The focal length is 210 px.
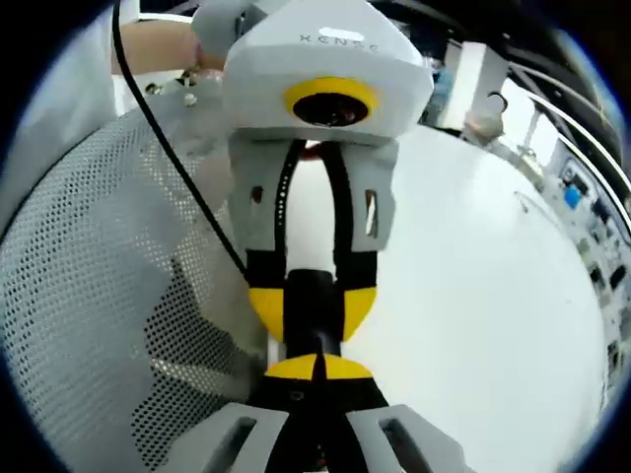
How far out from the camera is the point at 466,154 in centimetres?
50.8

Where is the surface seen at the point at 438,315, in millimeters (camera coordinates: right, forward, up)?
(111, 162, -57)

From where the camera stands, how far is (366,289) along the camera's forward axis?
118mm

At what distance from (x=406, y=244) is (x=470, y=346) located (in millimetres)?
128

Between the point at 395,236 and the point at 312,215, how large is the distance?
95 millimetres

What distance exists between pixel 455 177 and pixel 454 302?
0.32 meters

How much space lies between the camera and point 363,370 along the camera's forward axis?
0.08m

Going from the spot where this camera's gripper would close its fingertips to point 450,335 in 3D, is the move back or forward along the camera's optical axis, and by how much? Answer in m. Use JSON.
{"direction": "forward", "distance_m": 0.022}

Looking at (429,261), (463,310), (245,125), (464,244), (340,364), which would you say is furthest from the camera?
(464,244)

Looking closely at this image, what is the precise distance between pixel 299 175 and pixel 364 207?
195mm

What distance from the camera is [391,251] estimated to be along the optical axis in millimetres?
204

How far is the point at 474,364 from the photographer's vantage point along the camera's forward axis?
0.429 feet

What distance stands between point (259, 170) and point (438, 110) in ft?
8.99

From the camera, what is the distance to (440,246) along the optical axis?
0.708ft

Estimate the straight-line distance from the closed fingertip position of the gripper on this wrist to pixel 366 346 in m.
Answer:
0.03

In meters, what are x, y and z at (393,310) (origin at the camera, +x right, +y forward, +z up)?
(0.065, 0.164, -0.049)

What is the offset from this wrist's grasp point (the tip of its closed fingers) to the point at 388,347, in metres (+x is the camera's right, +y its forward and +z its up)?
(0.045, 0.016, -0.018)

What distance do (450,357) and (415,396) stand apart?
0.05 meters

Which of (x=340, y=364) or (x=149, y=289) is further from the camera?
(x=149, y=289)

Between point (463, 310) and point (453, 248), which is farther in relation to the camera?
point (453, 248)

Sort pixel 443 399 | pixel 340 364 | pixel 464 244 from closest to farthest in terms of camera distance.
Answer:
pixel 340 364
pixel 443 399
pixel 464 244

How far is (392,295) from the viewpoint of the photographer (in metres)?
0.17

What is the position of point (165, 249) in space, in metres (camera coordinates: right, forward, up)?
(-0.131, 0.146, 0.003)

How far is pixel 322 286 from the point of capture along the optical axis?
14.5 centimetres

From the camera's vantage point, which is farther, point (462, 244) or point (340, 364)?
point (462, 244)

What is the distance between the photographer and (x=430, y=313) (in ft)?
0.54

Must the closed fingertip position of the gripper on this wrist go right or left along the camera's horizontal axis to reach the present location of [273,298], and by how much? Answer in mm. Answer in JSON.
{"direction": "left", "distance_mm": 36}
